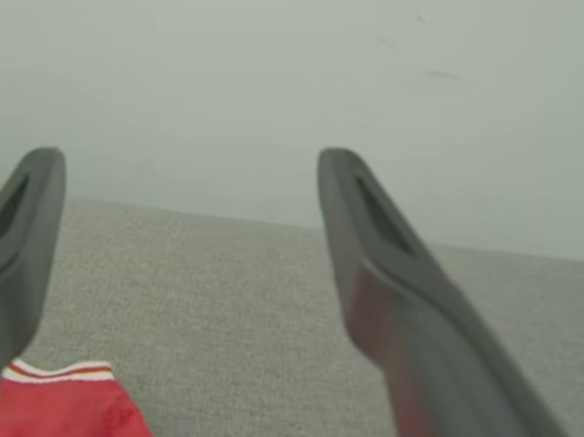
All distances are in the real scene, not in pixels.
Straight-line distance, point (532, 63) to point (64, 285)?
45.4 centimeters
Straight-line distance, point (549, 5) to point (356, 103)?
18.4 centimeters
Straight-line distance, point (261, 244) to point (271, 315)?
8.7 centimeters
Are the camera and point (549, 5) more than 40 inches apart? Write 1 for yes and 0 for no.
0
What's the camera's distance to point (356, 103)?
61.3 centimeters
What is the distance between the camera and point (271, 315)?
36.7 centimeters
